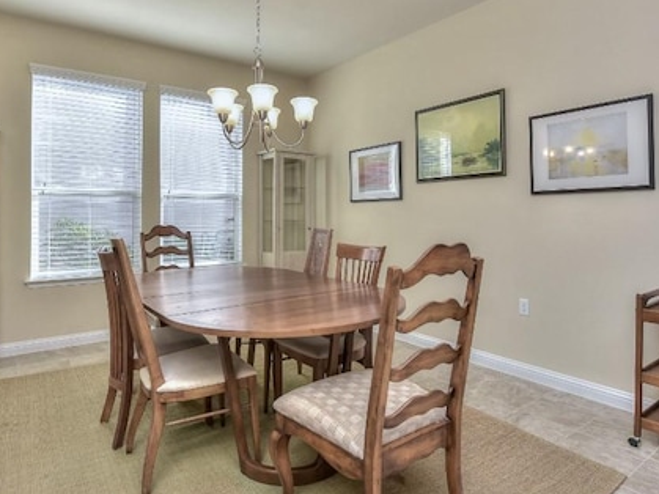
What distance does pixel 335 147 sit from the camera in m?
4.76

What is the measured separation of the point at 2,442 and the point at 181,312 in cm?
127

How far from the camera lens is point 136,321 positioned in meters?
1.85

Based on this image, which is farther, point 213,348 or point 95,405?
point 95,405

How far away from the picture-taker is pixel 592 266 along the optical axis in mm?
2755

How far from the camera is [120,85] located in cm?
396

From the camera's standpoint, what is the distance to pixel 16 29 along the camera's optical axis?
3.54 m

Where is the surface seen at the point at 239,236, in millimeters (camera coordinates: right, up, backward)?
(-926, 120, -4737)

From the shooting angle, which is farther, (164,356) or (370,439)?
(164,356)

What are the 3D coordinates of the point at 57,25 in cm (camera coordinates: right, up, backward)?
(-224, 183, -368)

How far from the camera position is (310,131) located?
512cm

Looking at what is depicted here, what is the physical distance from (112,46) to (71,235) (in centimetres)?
169

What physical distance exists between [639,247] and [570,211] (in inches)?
17.6

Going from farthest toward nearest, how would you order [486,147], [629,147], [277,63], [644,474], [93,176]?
[277,63], [93,176], [486,147], [629,147], [644,474]

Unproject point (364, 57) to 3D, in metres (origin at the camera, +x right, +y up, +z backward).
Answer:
(0.34, 1.88, -4.33)

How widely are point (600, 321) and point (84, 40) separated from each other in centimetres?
447

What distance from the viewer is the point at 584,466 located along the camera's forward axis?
2.05 m

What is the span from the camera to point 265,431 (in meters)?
2.47

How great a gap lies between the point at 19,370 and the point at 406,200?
10.6 ft

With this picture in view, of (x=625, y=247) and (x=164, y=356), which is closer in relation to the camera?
(x=164, y=356)

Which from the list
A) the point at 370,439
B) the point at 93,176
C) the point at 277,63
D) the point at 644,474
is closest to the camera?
the point at 370,439

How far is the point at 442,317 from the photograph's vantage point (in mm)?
1358

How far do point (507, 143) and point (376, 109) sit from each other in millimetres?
1465
